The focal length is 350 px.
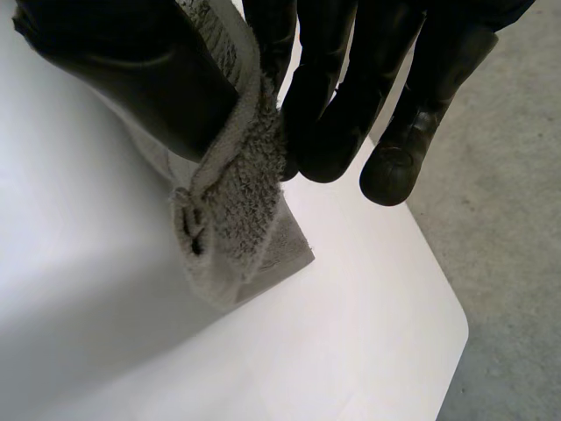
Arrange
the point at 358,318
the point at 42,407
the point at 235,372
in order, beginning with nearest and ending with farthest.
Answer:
the point at 42,407 < the point at 235,372 < the point at 358,318

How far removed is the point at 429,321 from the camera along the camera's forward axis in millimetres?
598

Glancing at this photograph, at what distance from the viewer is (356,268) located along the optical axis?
1.664ft

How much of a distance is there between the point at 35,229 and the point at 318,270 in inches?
12.15

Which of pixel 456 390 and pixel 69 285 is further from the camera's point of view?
pixel 456 390

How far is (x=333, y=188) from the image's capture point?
0.570 m

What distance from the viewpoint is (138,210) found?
313 mm

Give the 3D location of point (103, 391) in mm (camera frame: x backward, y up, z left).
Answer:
(-243, -131, 123)

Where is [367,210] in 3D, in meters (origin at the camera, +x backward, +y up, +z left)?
(-0.616, -0.004, -0.161)

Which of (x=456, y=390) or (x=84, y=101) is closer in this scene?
(x=84, y=101)

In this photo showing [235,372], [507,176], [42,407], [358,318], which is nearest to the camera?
[42,407]

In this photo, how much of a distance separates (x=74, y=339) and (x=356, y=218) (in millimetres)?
438

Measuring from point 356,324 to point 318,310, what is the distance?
0.073m

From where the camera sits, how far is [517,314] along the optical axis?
0.659 m

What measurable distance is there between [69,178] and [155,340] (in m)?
0.154

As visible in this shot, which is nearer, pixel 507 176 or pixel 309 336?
pixel 309 336

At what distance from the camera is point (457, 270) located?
71.2cm

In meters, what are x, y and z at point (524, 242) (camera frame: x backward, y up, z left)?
(-0.627, -0.064, -0.453)

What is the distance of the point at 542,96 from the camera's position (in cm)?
56.8

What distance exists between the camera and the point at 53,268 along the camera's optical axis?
251mm

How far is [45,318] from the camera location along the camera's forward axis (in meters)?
0.237

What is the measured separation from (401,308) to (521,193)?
0.310 metres

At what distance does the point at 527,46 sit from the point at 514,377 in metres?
0.623
